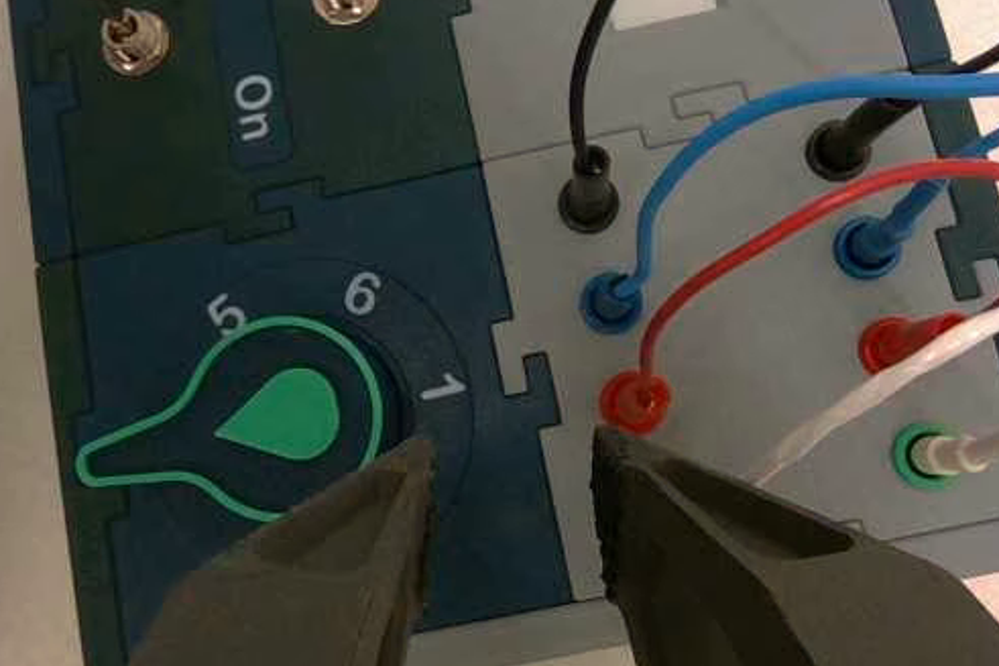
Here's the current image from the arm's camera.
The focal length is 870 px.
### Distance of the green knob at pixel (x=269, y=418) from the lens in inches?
~6.9in

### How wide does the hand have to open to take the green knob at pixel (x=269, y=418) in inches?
~0.8in

